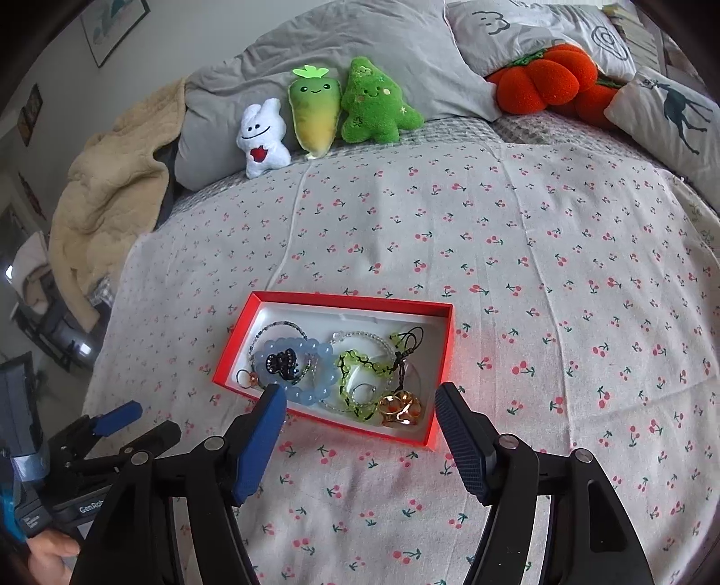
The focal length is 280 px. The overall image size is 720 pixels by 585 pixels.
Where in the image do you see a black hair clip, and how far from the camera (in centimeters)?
[281,362], 20.0 centimeters

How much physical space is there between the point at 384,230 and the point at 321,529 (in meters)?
0.299

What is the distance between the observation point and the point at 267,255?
1.190 feet

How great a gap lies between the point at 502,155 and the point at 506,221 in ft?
0.448

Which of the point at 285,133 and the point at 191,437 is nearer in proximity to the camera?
the point at 191,437

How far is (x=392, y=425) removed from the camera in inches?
6.30

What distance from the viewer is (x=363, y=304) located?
0.207 meters

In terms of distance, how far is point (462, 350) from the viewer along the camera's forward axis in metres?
0.215

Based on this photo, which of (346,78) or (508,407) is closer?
(508,407)

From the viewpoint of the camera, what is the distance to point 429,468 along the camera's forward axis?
6.78 inches

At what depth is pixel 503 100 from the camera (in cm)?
44.5

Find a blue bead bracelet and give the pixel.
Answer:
[314, 351]

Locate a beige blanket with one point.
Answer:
(107, 202)

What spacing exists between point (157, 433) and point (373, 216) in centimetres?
30.8

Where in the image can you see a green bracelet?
(360,367)

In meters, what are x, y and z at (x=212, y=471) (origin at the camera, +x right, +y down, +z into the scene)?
(-0.041, 0.042, 0.060)

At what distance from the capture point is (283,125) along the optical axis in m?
0.489

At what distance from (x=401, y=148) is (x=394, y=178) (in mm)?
93

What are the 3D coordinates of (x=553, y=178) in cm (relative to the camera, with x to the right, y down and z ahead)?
(26.1, -18.8, 27.5)

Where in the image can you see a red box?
(443, 355)

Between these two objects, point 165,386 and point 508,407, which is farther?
point 165,386

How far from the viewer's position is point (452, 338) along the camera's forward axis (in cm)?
17.7

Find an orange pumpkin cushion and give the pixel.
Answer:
(546, 76)
